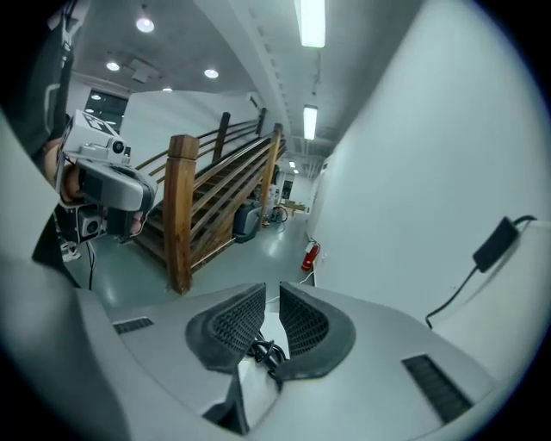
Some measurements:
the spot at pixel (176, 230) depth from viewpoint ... 81 centimeters
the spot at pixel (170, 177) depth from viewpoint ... 72 centimeters
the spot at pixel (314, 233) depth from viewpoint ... 262 centimeters
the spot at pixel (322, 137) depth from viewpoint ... 287 centimeters
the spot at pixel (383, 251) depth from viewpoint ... 51 centimeters
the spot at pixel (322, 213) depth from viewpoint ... 250 centimeters
